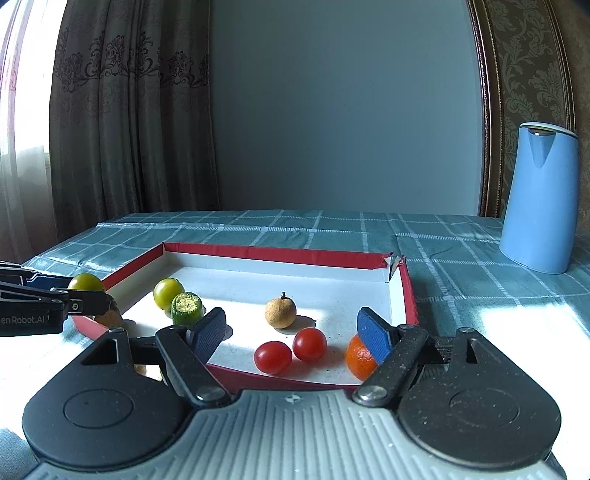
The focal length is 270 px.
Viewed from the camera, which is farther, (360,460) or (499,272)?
(499,272)

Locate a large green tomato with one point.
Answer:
(86, 283)

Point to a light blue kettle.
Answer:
[540, 199]

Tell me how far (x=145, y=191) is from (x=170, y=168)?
0.20 meters

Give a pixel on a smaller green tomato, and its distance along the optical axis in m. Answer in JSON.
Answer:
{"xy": [168, 292], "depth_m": 0.256}

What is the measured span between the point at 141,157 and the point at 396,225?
975 mm

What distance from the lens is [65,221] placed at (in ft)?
2.38

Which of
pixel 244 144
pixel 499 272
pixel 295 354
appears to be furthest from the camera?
pixel 244 144

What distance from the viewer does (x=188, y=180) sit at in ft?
4.00

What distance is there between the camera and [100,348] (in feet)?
0.23

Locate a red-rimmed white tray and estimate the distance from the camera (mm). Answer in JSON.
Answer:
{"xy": [258, 253], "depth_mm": 339}

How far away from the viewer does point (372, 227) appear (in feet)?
1.68

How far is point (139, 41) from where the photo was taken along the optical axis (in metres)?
0.77

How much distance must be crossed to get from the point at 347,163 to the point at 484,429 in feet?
3.65

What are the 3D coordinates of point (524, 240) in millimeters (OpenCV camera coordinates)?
(367, -11, 322)

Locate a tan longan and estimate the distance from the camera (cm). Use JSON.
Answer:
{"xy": [281, 313], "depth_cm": 23.6}

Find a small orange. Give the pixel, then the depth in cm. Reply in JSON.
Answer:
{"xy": [360, 356], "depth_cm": 17.2}

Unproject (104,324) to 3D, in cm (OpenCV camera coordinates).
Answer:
(-17.4, 7.2, 20.8)

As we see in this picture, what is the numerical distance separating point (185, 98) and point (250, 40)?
16.53 inches

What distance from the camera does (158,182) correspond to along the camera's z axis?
3.314 feet

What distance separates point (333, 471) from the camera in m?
0.04

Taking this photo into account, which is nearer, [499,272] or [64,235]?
[499,272]

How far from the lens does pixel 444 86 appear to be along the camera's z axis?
2.548 feet
